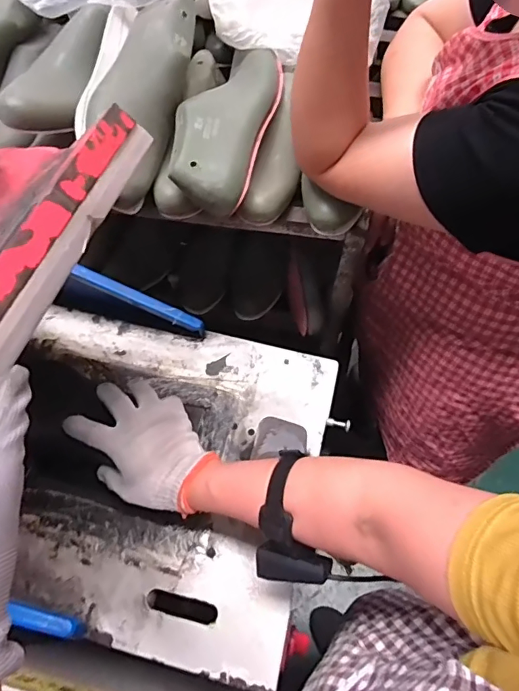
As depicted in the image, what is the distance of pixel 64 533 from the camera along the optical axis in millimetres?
596

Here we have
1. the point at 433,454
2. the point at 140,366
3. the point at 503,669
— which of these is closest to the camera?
the point at 503,669

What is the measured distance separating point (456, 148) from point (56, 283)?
357 mm

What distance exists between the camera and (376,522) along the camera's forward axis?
14.48 inches

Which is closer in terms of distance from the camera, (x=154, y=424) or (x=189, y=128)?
(x=189, y=128)

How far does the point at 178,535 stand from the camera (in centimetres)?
59.2

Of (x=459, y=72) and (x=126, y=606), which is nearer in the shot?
(x=459, y=72)

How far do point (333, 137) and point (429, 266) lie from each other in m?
0.25

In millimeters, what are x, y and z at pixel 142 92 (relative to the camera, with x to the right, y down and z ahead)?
(-136, -295, 522)

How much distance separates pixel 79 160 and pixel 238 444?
433 mm

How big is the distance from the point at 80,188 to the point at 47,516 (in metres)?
0.46

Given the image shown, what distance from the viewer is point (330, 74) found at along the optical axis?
0.41 metres

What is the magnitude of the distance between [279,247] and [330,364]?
257mm

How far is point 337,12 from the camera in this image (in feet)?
1.21

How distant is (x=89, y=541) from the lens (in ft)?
1.94

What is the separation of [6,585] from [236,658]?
39.1 centimetres

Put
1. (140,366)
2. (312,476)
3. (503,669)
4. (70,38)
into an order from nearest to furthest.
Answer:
(503,669) < (312,476) < (70,38) < (140,366)

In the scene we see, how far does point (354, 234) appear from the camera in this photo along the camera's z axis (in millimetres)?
584

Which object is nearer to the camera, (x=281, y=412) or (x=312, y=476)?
(x=312, y=476)

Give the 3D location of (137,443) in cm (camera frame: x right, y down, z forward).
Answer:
(-13.5, 10.8, 54.9)

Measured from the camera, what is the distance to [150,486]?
0.53 metres

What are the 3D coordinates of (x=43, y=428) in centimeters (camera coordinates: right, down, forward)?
(-25.9, 9.7, 59.4)

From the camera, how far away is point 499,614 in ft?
0.85
